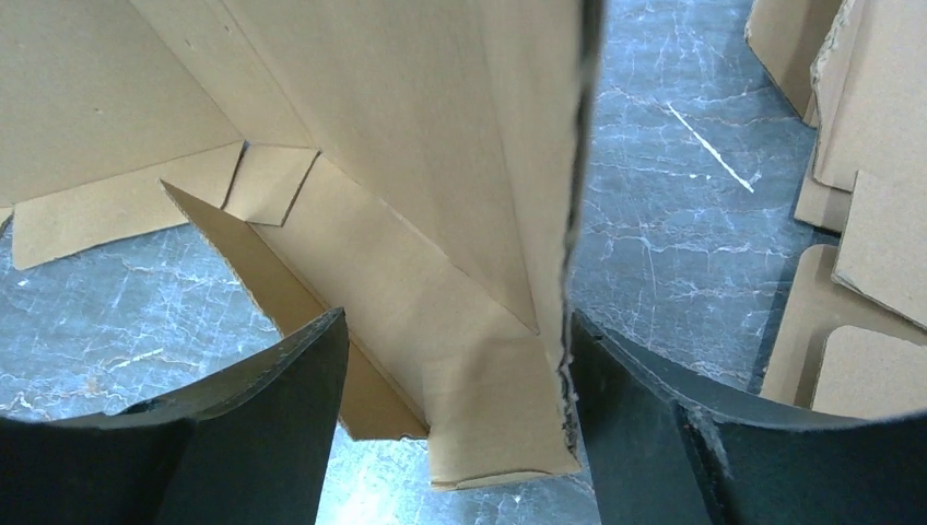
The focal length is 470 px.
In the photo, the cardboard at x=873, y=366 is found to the right of the gripper.
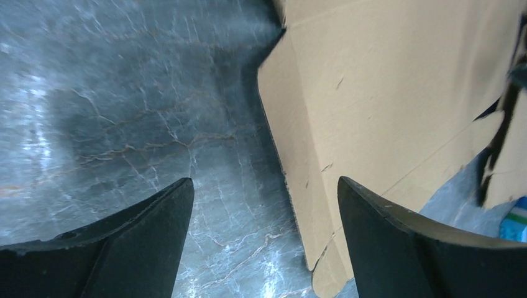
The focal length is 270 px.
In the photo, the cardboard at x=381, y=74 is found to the right of the gripper.
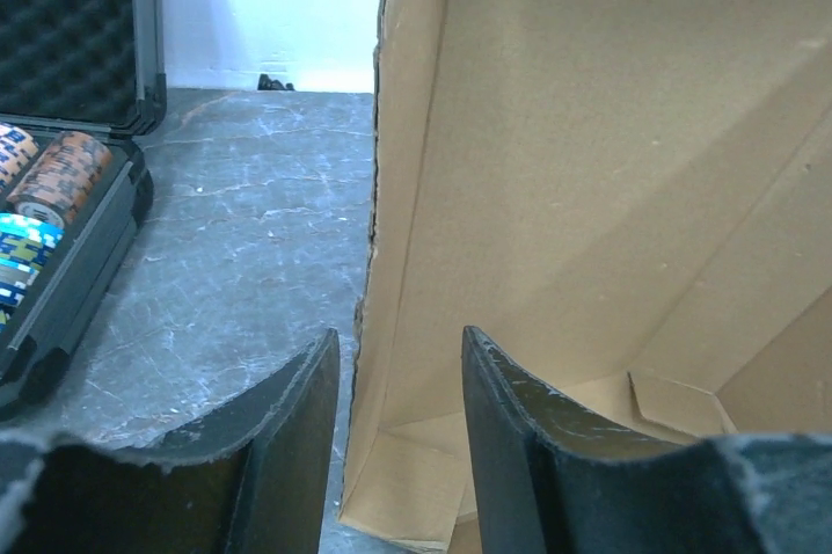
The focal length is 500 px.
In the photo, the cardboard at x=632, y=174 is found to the right of the gripper.
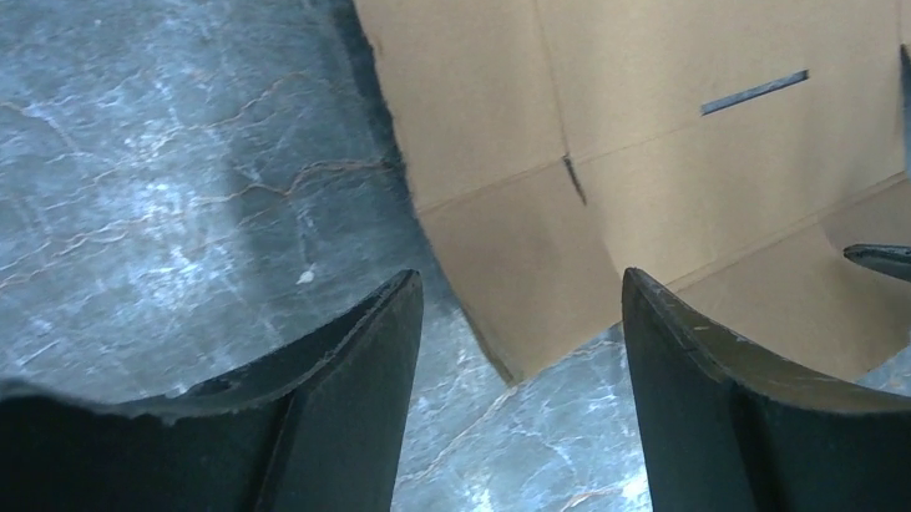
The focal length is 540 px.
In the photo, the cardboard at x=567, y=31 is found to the right of the gripper.
